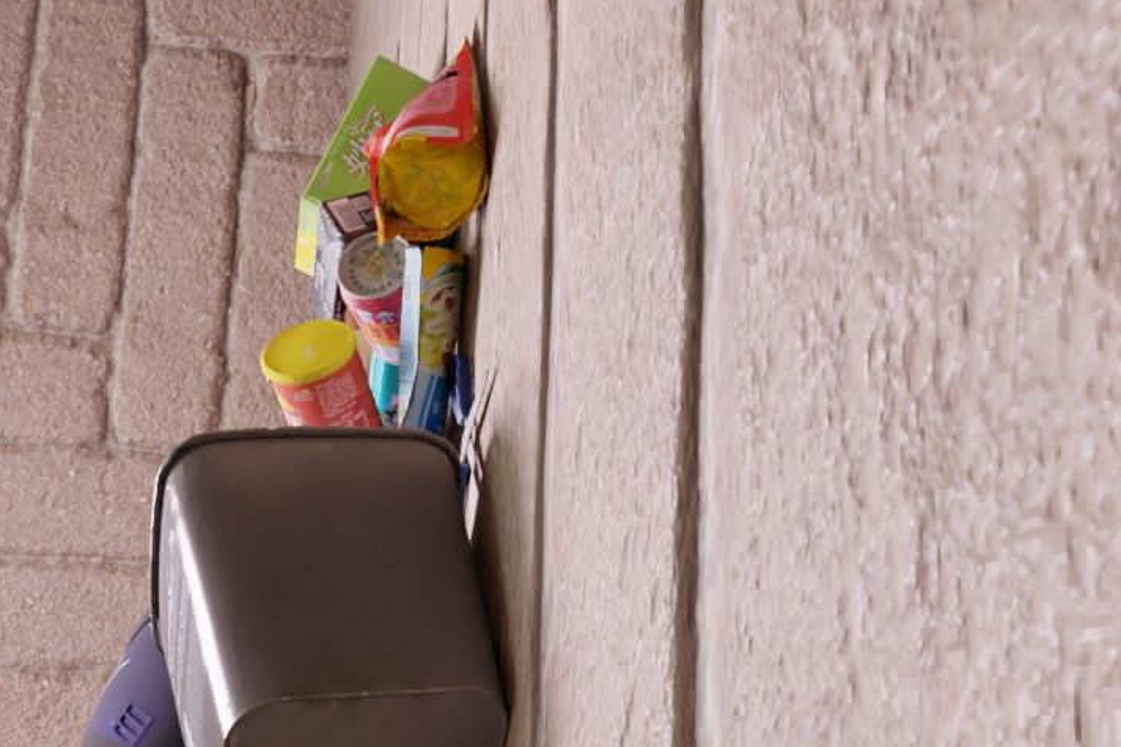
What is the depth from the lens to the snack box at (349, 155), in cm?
137.5
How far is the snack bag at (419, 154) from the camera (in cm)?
105.0
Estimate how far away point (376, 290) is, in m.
1.065
